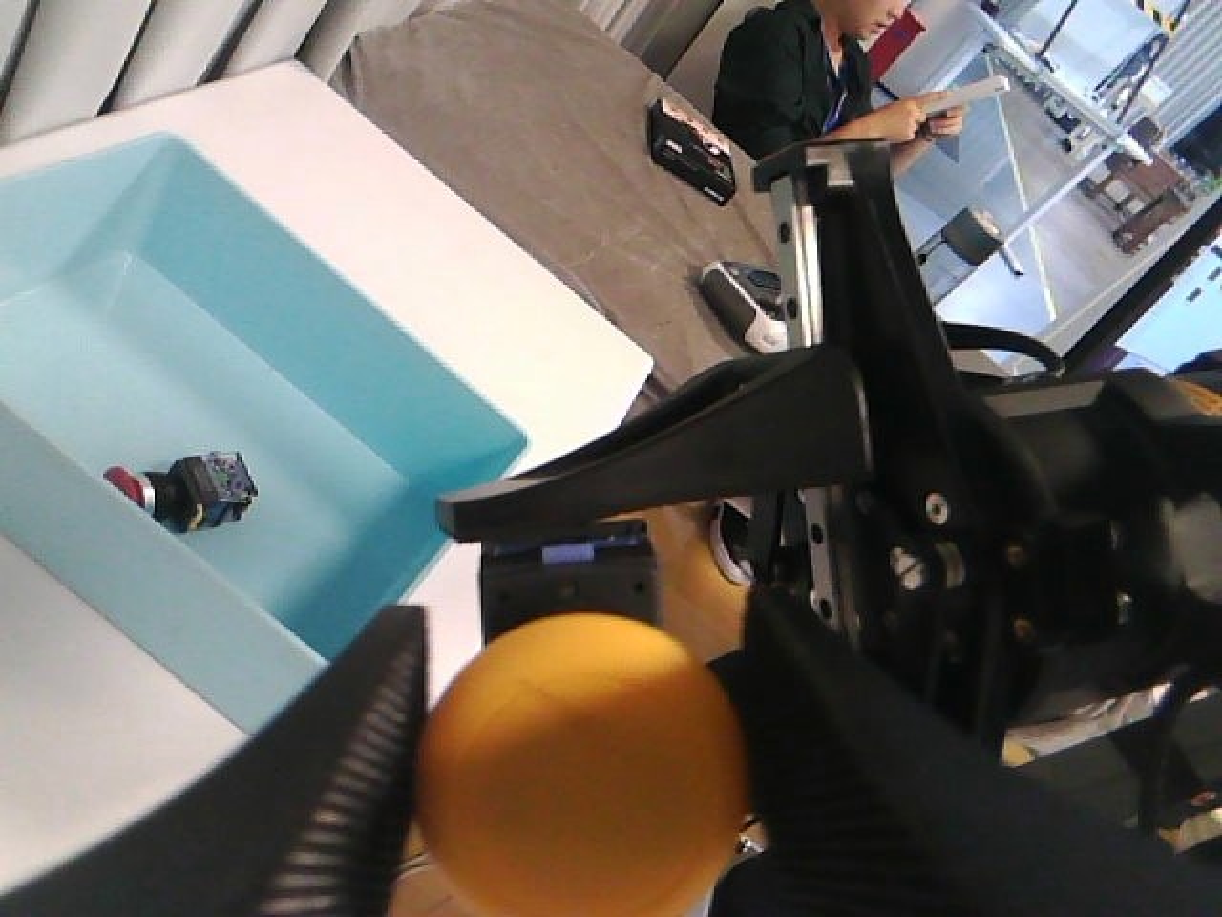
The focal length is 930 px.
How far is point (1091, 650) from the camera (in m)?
0.168
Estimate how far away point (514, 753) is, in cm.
9.9
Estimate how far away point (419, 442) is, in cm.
67.1
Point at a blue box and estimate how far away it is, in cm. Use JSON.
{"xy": [172, 325], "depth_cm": 64.9}
